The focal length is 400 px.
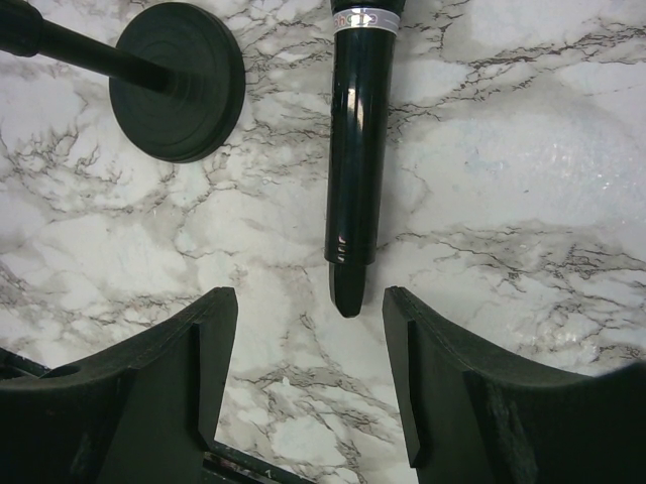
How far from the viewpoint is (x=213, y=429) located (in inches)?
4.60

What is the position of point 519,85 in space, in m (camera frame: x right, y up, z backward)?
(0.108, 0.089, -0.220)

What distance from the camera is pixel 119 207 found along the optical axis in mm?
324

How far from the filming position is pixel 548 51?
0.699ft

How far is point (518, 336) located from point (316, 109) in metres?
0.190

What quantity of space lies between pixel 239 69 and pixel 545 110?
192 millimetres

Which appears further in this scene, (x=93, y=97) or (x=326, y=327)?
(x=93, y=97)

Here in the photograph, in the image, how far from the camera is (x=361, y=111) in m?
0.217

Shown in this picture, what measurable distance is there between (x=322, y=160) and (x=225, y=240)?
3.73 inches

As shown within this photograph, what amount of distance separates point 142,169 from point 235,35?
0.410ft

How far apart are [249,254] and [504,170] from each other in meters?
0.177

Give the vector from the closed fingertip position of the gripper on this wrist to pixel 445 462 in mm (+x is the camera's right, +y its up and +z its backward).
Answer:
(30, -25, 69)

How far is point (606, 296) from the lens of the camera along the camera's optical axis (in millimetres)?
218

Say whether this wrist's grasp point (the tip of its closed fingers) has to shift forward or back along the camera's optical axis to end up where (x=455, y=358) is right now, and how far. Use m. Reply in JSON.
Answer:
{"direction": "back", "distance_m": 0.071}

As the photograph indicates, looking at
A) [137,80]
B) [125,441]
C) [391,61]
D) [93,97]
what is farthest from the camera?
[93,97]

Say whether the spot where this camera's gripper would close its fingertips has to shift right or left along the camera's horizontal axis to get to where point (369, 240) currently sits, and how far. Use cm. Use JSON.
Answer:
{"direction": "right", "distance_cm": 3.2}

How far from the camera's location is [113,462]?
0.065 m

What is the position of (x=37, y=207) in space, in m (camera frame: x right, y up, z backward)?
(-0.261, 0.034, -0.355)

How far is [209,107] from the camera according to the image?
26.7 cm

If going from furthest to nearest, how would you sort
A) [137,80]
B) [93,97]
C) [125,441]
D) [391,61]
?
[93,97] > [137,80] > [391,61] > [125,441]

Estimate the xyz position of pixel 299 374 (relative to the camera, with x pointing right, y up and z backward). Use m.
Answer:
(-0.019, -0.095, -0.288)

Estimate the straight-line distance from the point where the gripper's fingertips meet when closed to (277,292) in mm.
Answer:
141

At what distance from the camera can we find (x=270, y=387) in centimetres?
29.8

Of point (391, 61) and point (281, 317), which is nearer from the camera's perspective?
point (391, 61)

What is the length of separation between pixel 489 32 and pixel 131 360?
0.240m

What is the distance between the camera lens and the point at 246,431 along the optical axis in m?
0.310

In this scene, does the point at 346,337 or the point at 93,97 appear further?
the point at 93,97
